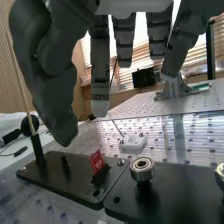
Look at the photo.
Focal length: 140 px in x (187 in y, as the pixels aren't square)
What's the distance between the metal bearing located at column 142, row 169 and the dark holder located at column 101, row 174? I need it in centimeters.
From the metal bearing located at column 142, row 169 to the dark holder located at column 101, row 174 it is 5.8 centimeters.
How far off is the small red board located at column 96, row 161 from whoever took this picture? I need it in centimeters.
In this image, the depth of the small red board located at column 96, row 161 is roughly 16.7 centimeters.
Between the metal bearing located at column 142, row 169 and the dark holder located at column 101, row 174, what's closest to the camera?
Depth-wise, of the metal bearing located at column 142, row 169 and the dark holder located at column 101, row 174, the nearer is the metal bearing.
